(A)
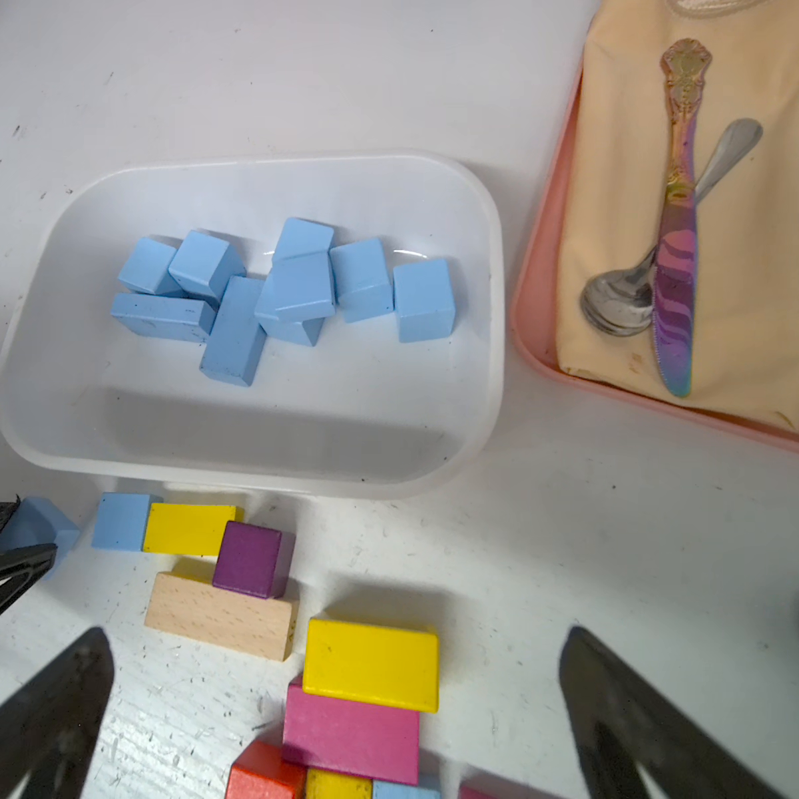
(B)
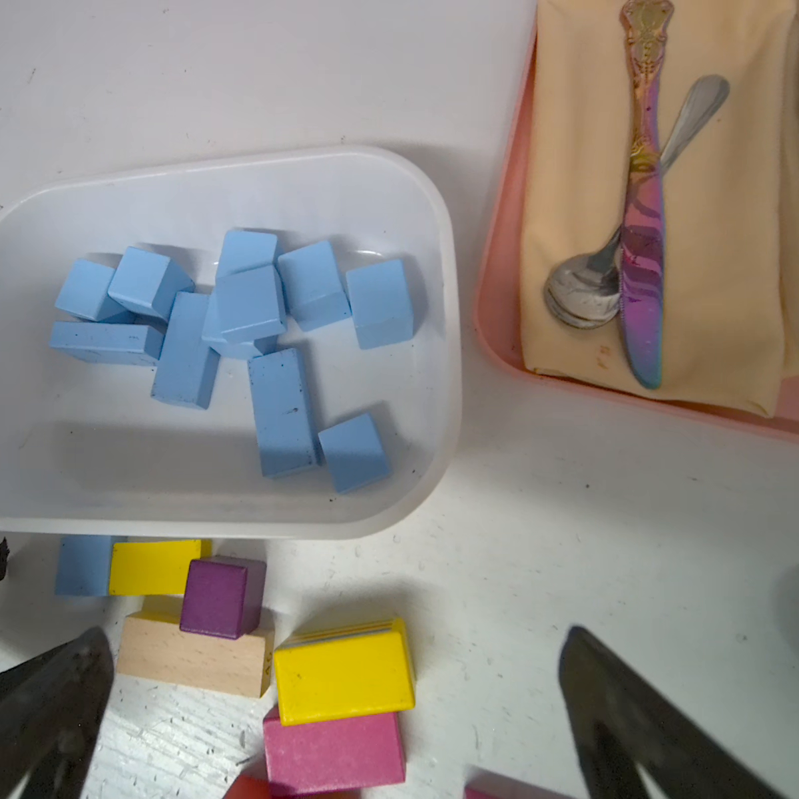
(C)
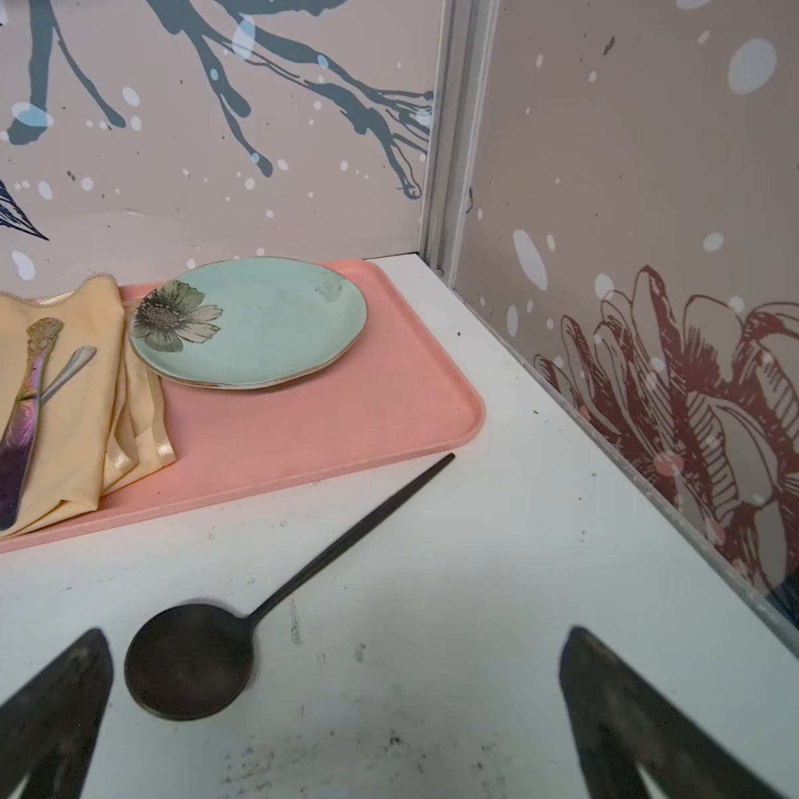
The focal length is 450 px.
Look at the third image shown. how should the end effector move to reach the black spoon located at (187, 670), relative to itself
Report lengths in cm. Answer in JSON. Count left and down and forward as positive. {"left_cm": 6.3, "down_cm": 9.1, "forward_cm": 5.7}
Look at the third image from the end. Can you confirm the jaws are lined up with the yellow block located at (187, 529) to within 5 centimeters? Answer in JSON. {"estimate": false}
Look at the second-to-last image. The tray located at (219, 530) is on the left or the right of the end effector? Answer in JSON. {"estimate": "left"}
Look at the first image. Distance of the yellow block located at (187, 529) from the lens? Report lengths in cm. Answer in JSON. {"estimate_cm": 24.1}
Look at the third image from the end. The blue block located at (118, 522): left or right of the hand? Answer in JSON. {"estimate": "left"}
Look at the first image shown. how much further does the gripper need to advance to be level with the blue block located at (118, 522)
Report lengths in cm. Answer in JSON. {"estimate_cm": 12.8}
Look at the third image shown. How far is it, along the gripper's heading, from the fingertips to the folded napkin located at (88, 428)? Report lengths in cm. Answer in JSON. {"estimate_cm": 17.8}
